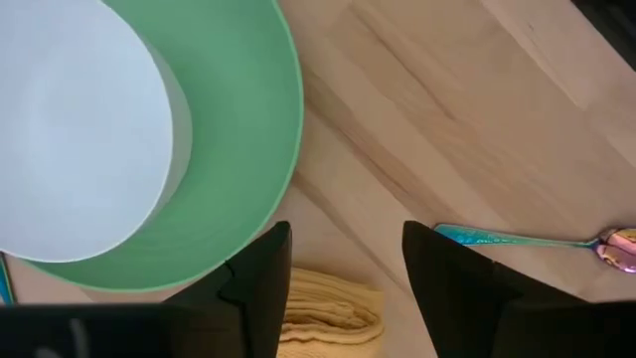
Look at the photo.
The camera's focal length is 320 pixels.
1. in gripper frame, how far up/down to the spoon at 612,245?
down by 6.7 centimeters
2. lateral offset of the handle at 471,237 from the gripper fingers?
right by 10.4 centimeters
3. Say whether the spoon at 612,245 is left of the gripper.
no
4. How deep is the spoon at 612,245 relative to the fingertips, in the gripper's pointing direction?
10.7 centimeters
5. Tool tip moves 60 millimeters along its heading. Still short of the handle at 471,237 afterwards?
yes
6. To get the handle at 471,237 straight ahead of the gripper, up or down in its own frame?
down
